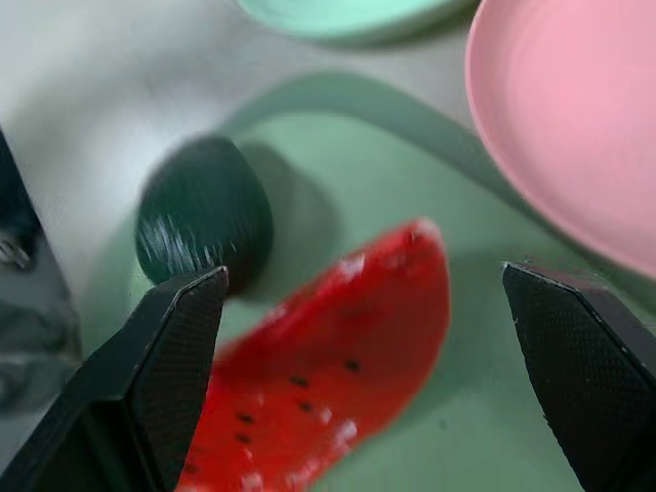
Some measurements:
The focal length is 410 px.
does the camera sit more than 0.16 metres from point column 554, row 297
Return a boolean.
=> false
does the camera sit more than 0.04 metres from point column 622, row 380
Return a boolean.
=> true
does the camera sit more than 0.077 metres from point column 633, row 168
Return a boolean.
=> true
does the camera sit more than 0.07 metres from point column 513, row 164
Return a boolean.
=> true
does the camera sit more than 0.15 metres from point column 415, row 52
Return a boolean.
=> true
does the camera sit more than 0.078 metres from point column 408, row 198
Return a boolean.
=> true
